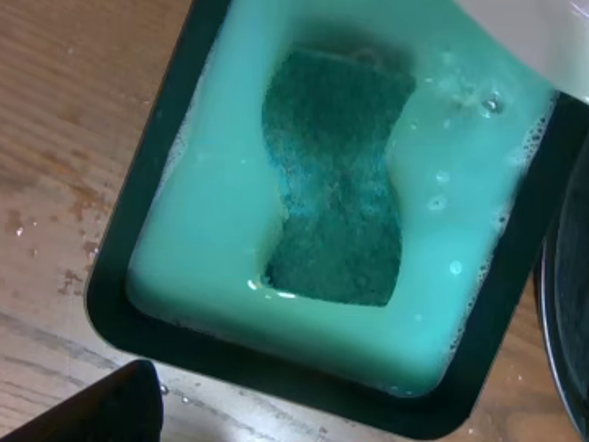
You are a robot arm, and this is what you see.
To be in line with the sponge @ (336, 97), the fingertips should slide 1.8 centimetres left.
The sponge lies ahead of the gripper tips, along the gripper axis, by 18.2 centimetres.
